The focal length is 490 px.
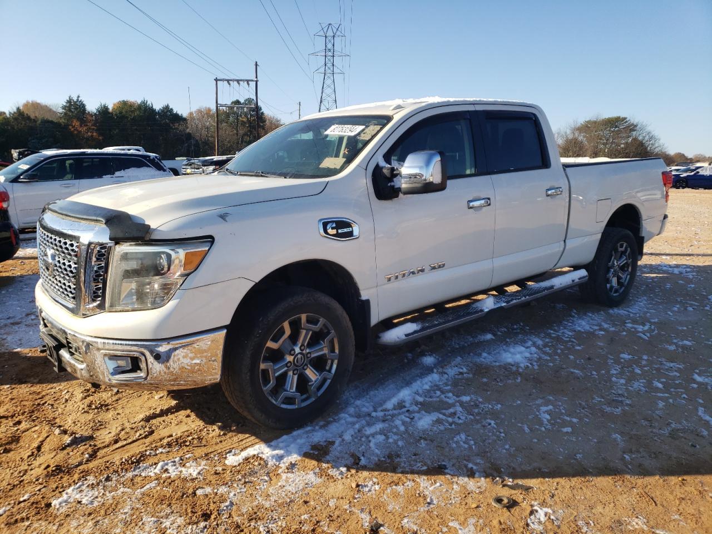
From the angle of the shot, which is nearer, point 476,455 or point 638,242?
point 476,455

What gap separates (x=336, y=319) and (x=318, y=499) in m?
1.09

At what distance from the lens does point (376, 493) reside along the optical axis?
2.62 meters

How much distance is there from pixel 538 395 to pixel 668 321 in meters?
2.65

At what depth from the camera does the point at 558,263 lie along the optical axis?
5.06 m

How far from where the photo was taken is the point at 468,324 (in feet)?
17.0

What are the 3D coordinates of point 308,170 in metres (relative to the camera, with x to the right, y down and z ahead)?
(-0.35, -0.72, 3.65)

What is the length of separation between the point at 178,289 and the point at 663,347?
14.4 ft

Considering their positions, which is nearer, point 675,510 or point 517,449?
point 675,510

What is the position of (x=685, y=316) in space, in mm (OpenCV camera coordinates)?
(3730, 557, 5570)

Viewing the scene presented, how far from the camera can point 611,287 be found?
5.72m

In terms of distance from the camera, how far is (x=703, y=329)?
16.9 ft

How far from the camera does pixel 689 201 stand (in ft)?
72.5

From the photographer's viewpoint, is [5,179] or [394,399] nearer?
[394,399]

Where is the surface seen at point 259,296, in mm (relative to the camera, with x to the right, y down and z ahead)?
(-591, 182, 3014)

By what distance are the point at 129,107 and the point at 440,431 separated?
67436 millimetres

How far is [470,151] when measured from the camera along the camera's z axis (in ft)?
13.8

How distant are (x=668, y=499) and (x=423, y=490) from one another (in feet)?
4.26

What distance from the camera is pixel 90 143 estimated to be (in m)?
55.6

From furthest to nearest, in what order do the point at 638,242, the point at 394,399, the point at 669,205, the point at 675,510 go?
the point at 669,205 > the point at 638,242 > the point at 394,399 > the point at 675,510

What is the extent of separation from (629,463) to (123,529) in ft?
9.12

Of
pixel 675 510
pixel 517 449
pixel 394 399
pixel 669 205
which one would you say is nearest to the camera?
pixel 675 510

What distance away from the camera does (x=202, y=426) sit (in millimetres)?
3250
